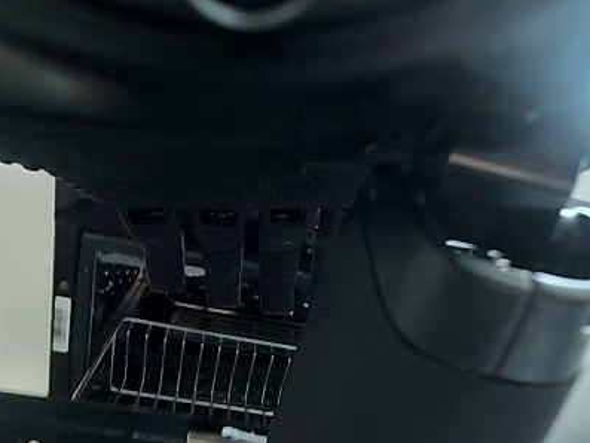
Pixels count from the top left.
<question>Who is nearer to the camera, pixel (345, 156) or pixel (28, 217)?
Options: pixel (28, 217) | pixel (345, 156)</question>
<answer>pixel (345, 156)</answer>
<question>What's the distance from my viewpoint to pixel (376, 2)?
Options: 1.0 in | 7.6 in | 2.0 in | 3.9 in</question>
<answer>2.0 in</answer>
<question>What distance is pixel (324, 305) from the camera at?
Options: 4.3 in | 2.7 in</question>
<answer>2.7 in</answer>
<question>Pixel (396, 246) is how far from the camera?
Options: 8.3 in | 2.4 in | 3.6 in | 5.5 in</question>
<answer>2.4 in</answer>
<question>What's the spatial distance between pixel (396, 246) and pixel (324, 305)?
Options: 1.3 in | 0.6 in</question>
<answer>0.6 in</answer>
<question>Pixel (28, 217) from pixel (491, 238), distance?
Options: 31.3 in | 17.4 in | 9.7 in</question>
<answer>17.4 in</answer>
